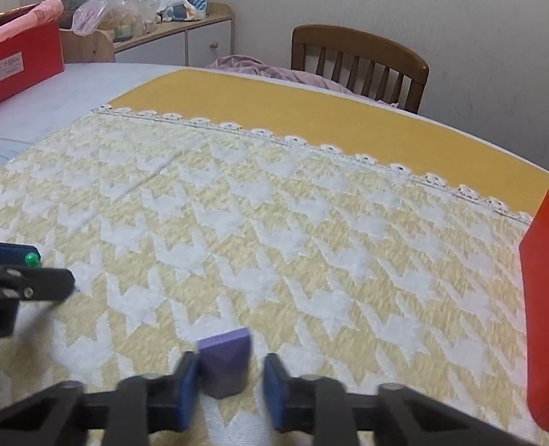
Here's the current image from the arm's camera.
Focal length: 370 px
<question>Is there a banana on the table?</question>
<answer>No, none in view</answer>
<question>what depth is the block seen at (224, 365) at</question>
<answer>About 132 mm from the camera.</answer>
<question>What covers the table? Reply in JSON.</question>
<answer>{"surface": "yellow-and-white patterned tablecloth"}</answer>
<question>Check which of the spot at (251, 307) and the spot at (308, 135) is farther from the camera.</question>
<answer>The spot at (308, 135).</answer>
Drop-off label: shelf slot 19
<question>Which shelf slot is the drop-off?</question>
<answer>The drop-off is shelf slot 19.</answer>
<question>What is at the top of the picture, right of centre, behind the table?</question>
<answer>A brown wooden chair</answer>
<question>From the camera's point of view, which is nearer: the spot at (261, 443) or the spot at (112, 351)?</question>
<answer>The spot at (261, 443) is closer.</answer>
